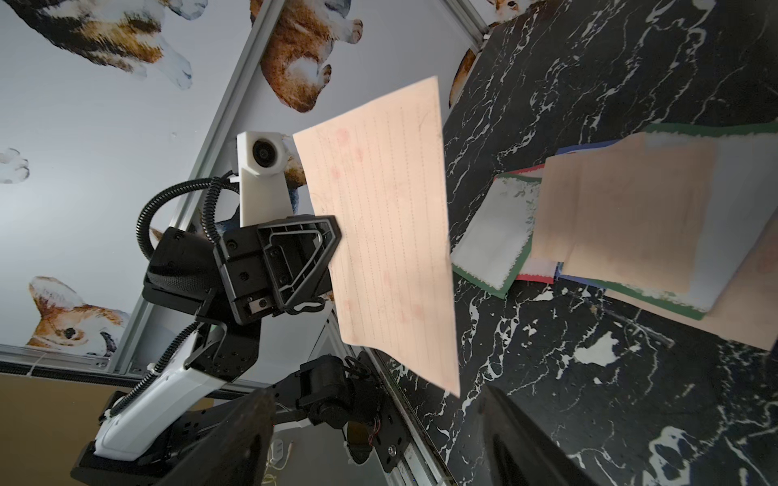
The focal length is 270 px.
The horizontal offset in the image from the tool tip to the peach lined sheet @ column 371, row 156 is 0.2 inches to the left.
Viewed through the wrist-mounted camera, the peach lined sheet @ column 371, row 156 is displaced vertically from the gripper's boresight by 2.5 inches up.
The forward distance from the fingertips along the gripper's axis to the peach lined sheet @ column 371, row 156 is 3.4 inches.
